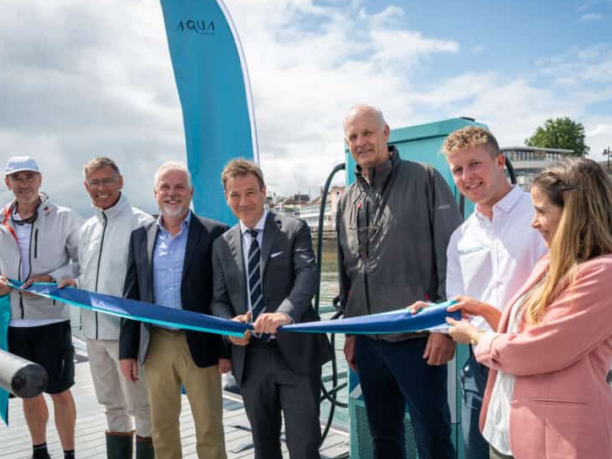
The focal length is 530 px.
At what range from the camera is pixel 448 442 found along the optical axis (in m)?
2.43

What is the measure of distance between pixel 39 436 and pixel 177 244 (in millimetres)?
1832

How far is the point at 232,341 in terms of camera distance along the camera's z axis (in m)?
2.66

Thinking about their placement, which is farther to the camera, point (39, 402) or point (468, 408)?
point (39, 402)

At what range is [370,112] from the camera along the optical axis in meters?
2.65

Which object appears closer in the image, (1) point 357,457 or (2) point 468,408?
(2) point 468,408

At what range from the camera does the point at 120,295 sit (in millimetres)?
3283

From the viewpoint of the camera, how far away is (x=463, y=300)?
2013 mm

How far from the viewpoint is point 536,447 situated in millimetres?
1567

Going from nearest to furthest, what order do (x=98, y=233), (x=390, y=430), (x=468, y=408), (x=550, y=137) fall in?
(x=468, y=408) → (x=390, y=430) → (x=98, y=233) → (x=550, y=137)

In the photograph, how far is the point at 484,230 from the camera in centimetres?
226

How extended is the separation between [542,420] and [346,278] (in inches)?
54.9

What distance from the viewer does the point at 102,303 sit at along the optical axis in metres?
3.02

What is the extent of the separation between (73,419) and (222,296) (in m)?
1.60

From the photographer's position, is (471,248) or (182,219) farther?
(182,219)

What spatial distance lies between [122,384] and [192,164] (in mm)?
2790

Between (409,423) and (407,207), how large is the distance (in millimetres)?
1523

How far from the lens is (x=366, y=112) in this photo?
2.65 meters

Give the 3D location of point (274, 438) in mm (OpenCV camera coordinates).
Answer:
(-164, 1079, 2695)

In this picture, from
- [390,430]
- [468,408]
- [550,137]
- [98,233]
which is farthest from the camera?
[550,137]

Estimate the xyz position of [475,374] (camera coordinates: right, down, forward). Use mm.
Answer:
(706, 607, 2204)

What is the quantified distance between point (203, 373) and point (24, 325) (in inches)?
53.6

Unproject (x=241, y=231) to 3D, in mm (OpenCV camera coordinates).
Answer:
(-347, 10, 2829)
